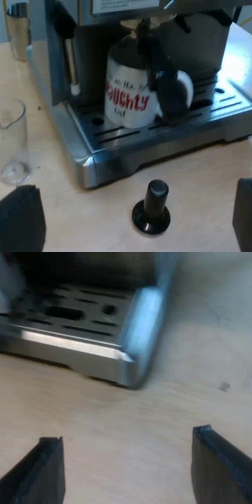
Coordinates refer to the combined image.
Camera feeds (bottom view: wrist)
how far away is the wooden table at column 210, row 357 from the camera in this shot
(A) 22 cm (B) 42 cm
B
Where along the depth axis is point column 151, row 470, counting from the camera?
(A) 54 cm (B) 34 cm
B
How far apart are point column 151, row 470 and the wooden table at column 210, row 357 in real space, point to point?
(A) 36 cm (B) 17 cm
B
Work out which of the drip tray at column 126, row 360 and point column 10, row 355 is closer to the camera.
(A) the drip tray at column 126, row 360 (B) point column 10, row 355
A
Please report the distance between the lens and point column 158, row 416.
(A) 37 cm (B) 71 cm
A
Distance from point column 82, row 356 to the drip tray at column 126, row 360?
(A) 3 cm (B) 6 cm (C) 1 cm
B
